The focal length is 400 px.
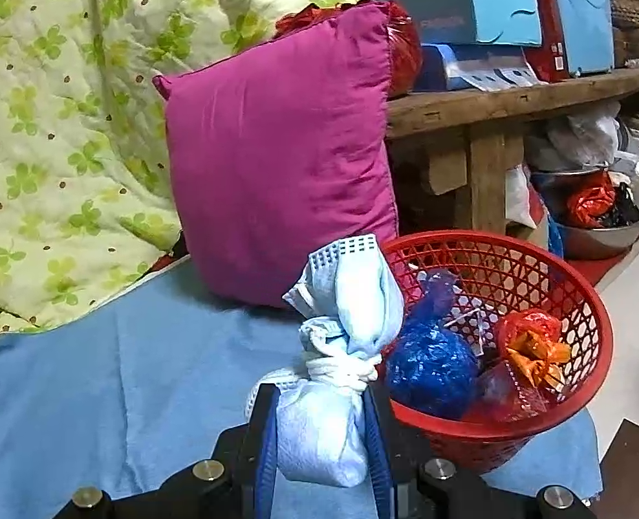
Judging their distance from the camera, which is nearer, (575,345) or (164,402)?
(575,345)

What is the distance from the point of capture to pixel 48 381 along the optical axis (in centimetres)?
55.3

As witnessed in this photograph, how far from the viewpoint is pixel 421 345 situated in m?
0.25

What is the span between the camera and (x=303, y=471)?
10.2cm

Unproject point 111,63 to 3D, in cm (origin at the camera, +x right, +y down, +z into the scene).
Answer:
(-46.9, -45.7, 73.8)

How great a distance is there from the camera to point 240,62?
440 millimetres

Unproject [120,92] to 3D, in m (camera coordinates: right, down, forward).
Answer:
(-0.455, -0.396, 0.779)

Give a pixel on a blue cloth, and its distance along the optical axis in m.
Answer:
(110, 398), 0.473 m

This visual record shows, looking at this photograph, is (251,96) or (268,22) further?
(268,22)

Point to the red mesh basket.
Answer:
(585, 301)

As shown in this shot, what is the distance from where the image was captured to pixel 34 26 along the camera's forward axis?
74.4cm

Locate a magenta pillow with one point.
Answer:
(279, 172)

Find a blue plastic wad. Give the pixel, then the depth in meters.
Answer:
[431,363], 0.243 meters

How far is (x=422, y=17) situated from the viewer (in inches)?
21.83

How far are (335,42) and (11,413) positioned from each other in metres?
0.74

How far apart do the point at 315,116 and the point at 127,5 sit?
25.46 inches

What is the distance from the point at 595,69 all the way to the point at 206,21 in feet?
3.17

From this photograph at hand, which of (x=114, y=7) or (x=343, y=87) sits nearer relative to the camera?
(x=343, y=87)

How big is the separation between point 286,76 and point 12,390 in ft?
2.31

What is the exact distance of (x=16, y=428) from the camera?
455 millimetres

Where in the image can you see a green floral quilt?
[46, 106]

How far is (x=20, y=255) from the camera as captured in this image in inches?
31.55

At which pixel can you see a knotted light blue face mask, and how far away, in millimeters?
(343, 340), 121 millimeters
